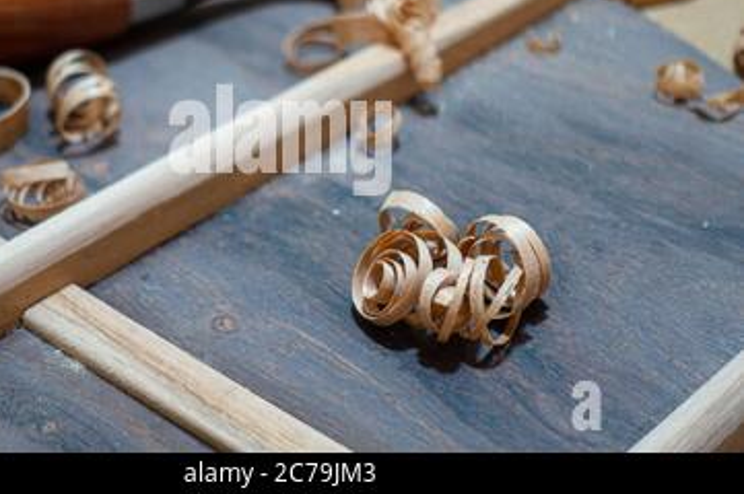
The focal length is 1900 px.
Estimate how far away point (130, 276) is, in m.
0.561
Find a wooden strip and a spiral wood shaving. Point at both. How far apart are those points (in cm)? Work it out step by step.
Wooden strip: pixel (167, 377), depth ~ 51.8 cm
Spiral wood shaving: pixel (450, 272), depth ~ 53.6 cm
Gap across the image ~ 8.3 cm
Depth gap = 53.6 - 51.8 = 1.8 cm
Distance = sqrt(gap across the image**2 + depth gap**2) = sqrt(8.3**2 + 1.8**2) = 8.5 cm
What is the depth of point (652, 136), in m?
0.610
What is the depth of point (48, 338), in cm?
53.7
